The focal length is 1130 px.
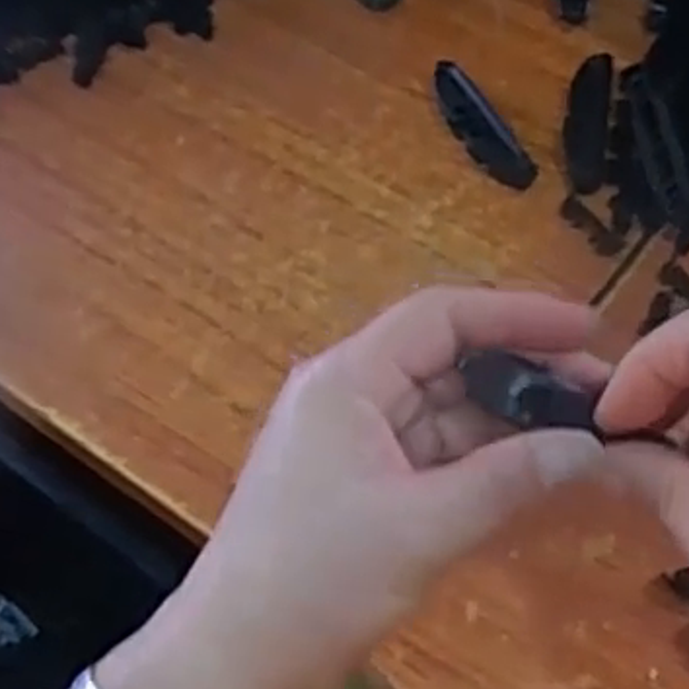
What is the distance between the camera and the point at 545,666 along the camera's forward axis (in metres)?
0.40

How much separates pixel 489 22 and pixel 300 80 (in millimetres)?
104

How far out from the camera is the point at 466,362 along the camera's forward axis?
333mm

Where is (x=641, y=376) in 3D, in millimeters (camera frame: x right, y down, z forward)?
(81, 9, 303)

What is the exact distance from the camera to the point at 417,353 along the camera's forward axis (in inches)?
12.65

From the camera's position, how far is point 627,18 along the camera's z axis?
561 millimetres

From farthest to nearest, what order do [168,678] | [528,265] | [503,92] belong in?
[503,92] > [528,265] > [168,678]

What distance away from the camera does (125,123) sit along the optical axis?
56.1 centimetres

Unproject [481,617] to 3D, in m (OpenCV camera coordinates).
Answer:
(0.051, 0.101, 0.414)

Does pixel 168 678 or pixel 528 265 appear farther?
pixel 528 265

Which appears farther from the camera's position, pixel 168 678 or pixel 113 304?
pixel 113 304

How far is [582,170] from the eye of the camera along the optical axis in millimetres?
515

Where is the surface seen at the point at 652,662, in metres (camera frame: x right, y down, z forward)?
(0.111, 0.115, 0.397)

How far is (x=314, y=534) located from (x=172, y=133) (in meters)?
0.31

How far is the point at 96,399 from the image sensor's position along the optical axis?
475mm

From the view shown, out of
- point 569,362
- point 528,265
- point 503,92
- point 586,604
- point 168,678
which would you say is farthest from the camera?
point 503,92

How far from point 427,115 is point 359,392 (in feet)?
0.87

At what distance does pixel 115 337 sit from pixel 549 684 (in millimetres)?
232

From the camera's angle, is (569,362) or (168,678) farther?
(569,362)

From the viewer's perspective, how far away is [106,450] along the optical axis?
46.6 centimetres

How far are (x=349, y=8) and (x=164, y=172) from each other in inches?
5.51

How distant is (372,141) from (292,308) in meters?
0.10

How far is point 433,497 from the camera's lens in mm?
301
